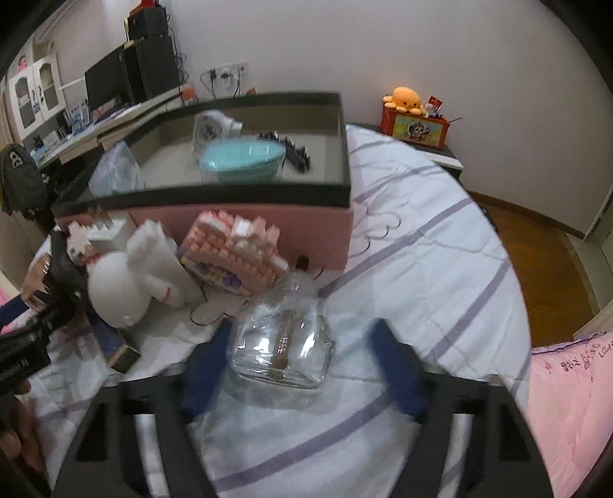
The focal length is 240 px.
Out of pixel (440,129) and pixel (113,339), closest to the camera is pixel (113,339).
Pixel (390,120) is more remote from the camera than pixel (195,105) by 65.0 cm.
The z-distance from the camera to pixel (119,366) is 9.6 cm.
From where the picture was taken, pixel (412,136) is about 94.8 cm away.
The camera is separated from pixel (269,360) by 9.7 cm.
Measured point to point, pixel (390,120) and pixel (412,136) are 14.0 cm apart.
